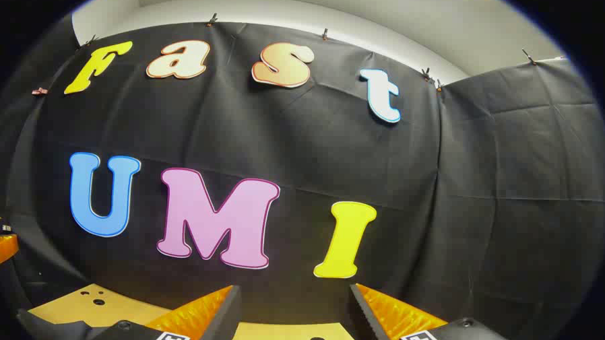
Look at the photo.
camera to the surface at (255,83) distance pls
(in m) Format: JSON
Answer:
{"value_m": 0.690}
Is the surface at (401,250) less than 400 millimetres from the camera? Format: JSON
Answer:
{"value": false}
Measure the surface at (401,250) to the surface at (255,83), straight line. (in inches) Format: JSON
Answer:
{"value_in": 34.4}
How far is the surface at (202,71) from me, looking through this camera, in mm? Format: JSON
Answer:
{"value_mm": 651}
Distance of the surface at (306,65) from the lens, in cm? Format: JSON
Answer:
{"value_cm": 76.9}
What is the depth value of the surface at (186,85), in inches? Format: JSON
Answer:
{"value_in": 24.2}
